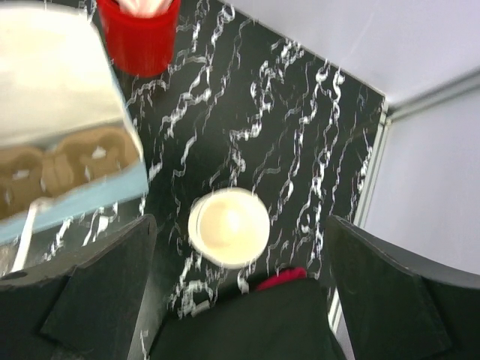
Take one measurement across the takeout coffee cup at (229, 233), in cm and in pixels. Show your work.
Real span: about 9.1 cm
Edge pixels: (229, 188), (229, 267)
Span in the image = 267 - 188 = 79 px
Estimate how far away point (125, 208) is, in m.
0.454
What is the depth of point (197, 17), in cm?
52.6
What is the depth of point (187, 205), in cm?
48.4
